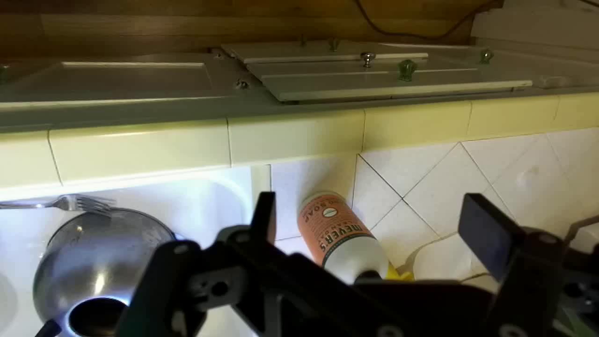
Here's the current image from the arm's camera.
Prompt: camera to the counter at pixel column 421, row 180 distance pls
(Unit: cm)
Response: 46.9 cm

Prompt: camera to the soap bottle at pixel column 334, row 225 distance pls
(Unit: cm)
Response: 35.3 cm

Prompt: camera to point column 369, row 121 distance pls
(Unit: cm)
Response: 38.5 cm

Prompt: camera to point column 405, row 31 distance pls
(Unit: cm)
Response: 106.9 cm

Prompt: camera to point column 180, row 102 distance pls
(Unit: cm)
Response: 37.9 cm

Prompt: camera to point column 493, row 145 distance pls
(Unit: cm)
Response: 48.3 cm

